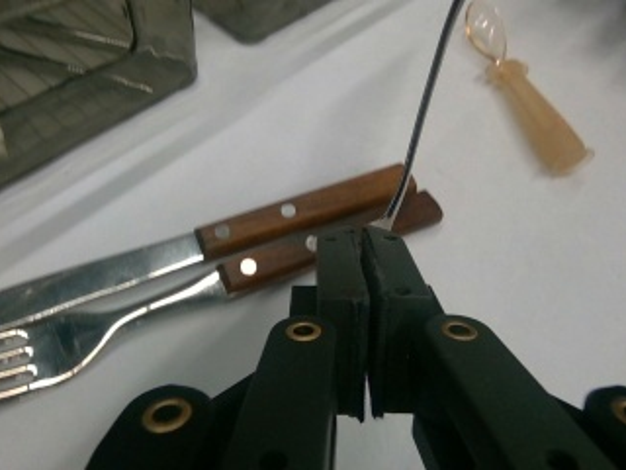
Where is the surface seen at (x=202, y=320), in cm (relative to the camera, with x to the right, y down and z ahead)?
(-3.9, 3.0, 15.0)

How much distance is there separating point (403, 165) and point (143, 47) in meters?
0.122

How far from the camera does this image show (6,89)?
193 mm

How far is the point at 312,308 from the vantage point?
0.087 m

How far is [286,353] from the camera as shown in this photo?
2.62 inches

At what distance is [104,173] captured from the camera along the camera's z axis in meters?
0.179

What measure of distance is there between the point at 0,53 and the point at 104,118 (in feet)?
0.240

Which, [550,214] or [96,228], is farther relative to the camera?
[550,214]

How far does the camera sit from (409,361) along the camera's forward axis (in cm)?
7.9

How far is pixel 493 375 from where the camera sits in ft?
0.199

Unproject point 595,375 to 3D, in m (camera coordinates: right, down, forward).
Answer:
(0.107, 0.053, 0.159)

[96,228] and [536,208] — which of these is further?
[536,208]

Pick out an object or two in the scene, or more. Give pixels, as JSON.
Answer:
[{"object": "thin dark utensil stem", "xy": [427, 96]}]

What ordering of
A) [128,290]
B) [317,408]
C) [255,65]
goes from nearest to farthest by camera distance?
[317,408], [128,290], [255,65]

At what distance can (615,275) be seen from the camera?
0.610 ft

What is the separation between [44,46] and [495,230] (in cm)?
23.8

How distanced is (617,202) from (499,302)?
0.321ft

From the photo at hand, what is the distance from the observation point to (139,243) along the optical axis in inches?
6.42
